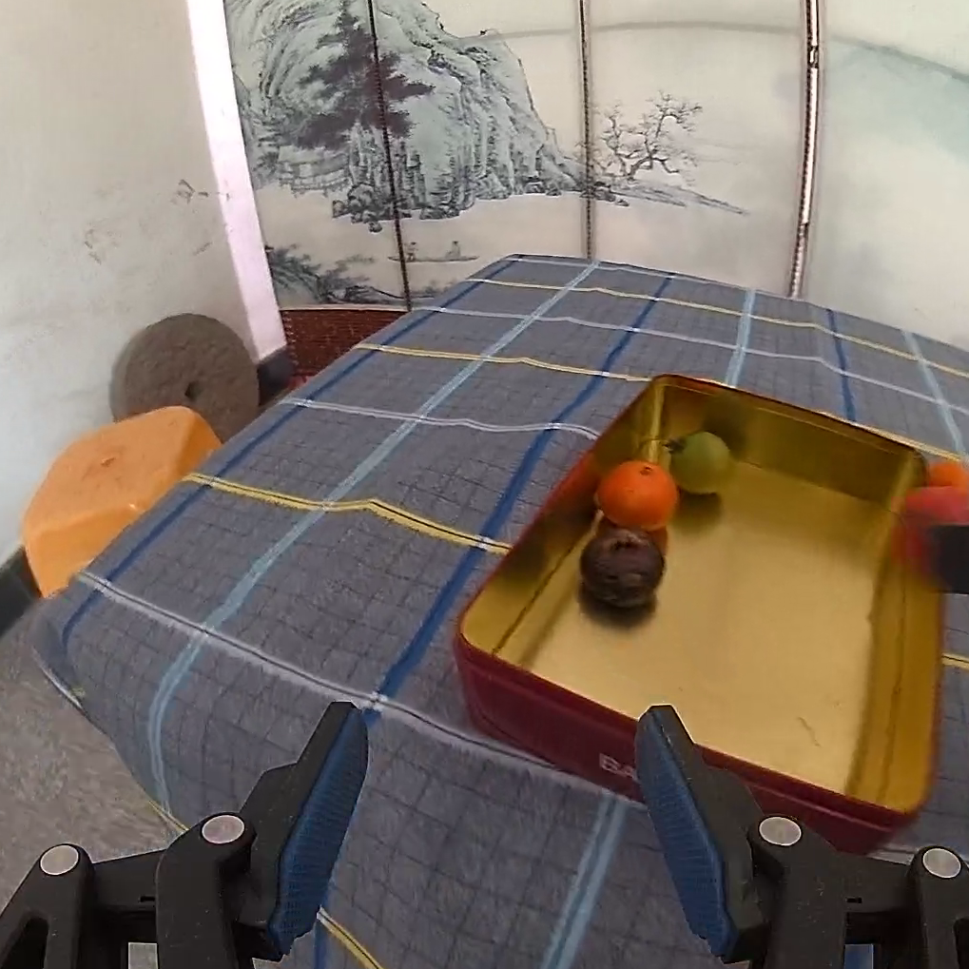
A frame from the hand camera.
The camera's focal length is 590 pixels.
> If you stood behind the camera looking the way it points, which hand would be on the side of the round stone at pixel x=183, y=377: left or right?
Left.
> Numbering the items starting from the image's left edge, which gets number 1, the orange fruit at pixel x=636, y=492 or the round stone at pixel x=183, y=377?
The round stone.
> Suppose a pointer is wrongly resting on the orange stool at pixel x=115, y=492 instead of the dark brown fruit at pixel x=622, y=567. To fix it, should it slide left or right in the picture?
Right.
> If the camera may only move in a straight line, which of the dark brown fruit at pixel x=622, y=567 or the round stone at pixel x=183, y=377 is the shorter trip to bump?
The dark brown fruit.
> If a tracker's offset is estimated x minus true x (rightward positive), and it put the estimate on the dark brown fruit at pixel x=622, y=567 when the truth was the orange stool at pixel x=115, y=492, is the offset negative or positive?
Positive.
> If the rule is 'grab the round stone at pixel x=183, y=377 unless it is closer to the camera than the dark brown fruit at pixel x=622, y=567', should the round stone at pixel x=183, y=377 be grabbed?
Yes.
